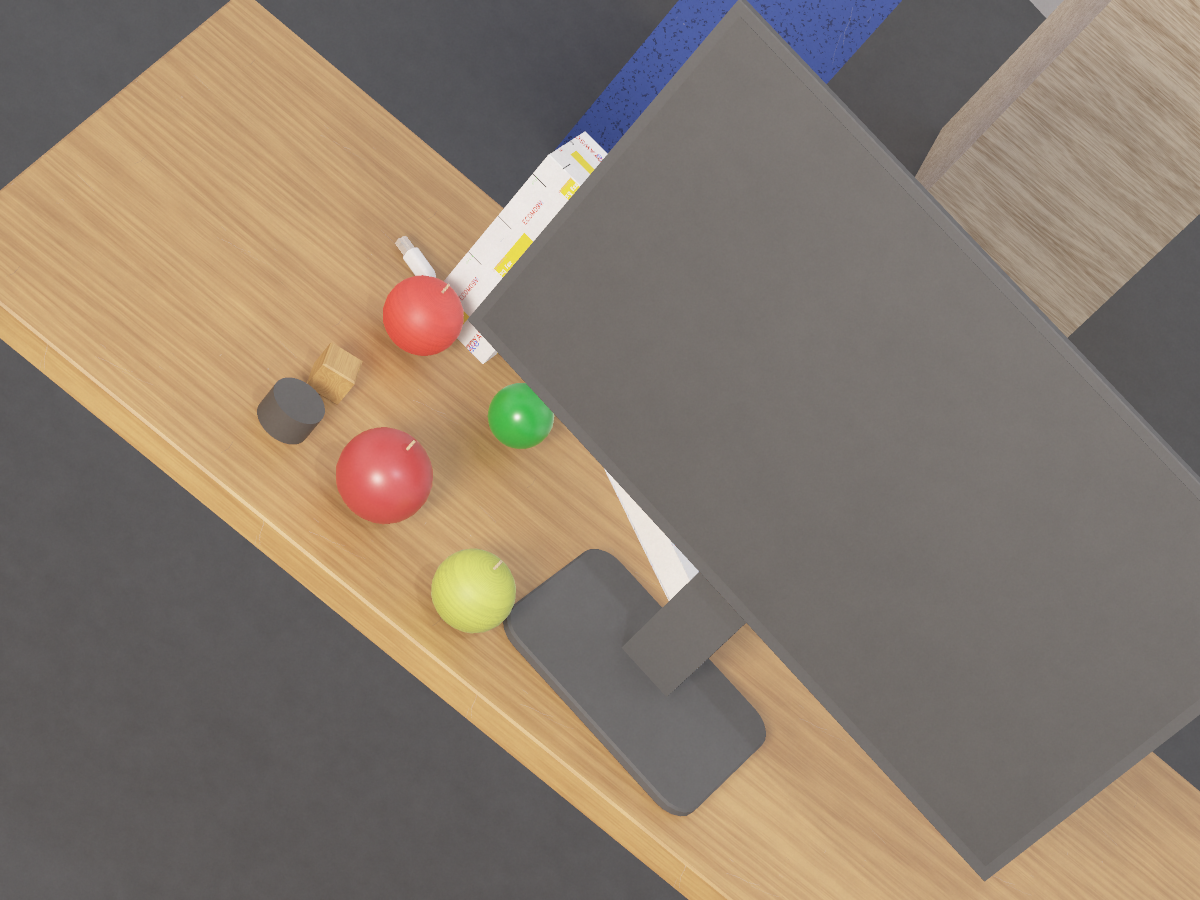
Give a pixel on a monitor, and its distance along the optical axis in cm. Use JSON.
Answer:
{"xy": [844, 469], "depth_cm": 202.6}

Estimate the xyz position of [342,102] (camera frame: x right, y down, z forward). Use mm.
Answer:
(-237, -320, 2465)

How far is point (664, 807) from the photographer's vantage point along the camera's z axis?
212.2 centimetres

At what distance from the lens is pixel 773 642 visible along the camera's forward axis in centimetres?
211.3

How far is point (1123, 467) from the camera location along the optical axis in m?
1.910

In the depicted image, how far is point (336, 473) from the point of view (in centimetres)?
211.2

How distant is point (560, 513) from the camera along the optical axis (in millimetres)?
2280

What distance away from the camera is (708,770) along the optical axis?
217.1 centimetres

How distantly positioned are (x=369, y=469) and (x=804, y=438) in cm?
34.0

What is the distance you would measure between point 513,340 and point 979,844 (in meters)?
0.540

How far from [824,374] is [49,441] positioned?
123.4 cm

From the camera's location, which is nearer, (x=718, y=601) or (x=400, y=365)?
(x=718, y=601)

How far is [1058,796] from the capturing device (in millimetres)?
2031

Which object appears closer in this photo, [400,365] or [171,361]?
[171,361]

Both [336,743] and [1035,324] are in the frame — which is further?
[336,743]

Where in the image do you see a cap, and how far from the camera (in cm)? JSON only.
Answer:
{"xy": [290, 411], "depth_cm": 211.8}

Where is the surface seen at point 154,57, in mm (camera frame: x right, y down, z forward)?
(-582, -513, 3495)

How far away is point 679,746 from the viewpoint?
2169mm
